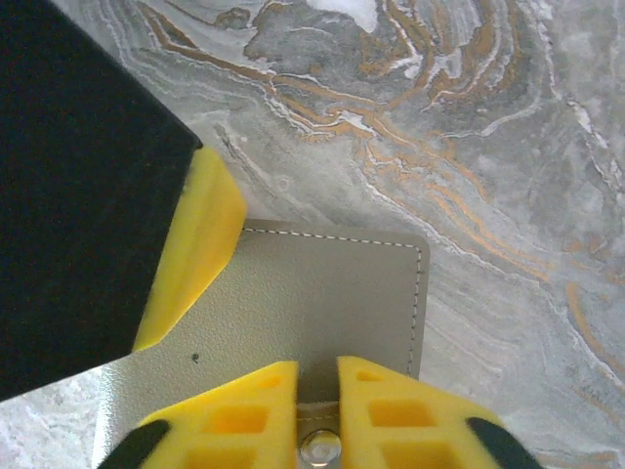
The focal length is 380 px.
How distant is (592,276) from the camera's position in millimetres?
109

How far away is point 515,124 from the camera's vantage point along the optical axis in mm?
110

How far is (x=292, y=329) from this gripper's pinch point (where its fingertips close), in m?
0.014

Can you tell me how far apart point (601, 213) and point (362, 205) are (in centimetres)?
6.9

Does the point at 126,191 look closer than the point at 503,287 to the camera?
Yes

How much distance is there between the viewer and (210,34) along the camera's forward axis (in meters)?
0.110

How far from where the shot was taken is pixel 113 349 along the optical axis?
0.057 metres

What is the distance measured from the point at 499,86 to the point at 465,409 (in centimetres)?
9.0

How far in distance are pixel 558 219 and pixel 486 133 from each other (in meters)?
0.032

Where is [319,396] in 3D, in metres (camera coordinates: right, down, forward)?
(0.002, 0.041, 0.096)

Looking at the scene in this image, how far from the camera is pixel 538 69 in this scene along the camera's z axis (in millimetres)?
110

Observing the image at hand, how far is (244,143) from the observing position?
0.109m

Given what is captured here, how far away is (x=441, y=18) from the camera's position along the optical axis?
110mm

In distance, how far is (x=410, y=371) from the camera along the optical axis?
0.100 meters

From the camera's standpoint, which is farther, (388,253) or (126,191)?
(388,253)

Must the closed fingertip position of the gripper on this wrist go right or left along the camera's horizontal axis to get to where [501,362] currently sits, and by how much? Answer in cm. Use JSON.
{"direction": "right", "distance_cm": 5.3}

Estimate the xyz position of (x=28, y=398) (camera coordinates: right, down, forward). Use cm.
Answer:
(-8.1, 4.6, 10.8)

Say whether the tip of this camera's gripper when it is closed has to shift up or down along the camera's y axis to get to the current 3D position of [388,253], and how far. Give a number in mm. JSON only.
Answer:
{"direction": "up", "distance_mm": 31}

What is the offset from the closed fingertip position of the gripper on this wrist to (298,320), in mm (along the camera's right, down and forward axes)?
(-5, -13, 4)

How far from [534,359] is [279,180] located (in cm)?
8.9

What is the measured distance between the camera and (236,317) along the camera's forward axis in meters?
0.097

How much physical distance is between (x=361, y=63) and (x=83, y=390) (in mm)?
123

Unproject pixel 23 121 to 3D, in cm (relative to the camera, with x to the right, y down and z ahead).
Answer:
(-3.1, -1.2, 4.1)

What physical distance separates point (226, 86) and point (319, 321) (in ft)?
0.234

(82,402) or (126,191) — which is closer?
(126,191)
